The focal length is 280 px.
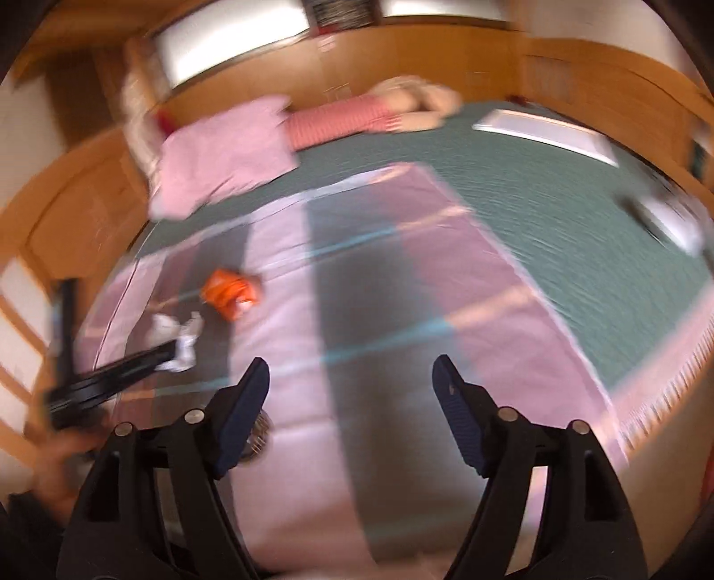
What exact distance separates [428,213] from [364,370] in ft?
0.993

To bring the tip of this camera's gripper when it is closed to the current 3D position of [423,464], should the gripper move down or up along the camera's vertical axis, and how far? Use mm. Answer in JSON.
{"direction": "down", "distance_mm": 123}

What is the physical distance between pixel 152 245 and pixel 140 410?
614mm

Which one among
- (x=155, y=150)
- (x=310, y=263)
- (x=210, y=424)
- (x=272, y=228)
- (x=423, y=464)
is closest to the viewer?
(x=210, y=424)

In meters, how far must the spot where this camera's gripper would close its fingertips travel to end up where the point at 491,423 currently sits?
0.073

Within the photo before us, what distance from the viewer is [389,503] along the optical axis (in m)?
0.189

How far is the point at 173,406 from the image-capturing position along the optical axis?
298 millimetres

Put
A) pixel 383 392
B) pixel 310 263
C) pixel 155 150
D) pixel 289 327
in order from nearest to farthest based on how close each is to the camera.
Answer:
pixel 383 392
pixel 289 327
pixel 310 263
pixel 155 150

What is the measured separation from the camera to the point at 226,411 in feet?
0.251

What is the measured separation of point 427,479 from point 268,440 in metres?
0.166

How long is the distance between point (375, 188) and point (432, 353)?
1.304 feet

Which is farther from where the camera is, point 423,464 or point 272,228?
point 272,228

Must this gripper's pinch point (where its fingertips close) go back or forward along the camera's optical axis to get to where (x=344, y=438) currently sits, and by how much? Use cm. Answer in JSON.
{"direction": "forward", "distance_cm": 11.2}

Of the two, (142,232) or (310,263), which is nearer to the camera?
(310,263)

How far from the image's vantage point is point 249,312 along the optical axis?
1.280ft

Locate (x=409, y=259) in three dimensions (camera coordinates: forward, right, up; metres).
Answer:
(0.390, 0.080, 0.042)

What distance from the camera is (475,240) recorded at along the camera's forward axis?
15.30 inches

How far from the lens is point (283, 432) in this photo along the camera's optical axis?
25.7 centimetres

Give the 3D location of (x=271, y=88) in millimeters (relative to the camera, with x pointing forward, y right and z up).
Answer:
(989, -386, 941)

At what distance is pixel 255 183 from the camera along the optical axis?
737 millimetres

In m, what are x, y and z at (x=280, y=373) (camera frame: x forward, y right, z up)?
(0.308, -0.087, -0.100)

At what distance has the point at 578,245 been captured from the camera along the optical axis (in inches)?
13.12

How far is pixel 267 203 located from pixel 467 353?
1.894 feet

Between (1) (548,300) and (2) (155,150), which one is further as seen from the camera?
(2) (155,150)

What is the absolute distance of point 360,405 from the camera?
0.864 feet

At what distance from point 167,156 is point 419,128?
2.943ft

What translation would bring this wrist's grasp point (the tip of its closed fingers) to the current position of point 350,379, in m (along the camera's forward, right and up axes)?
(0.157, -0.004, -0.061)
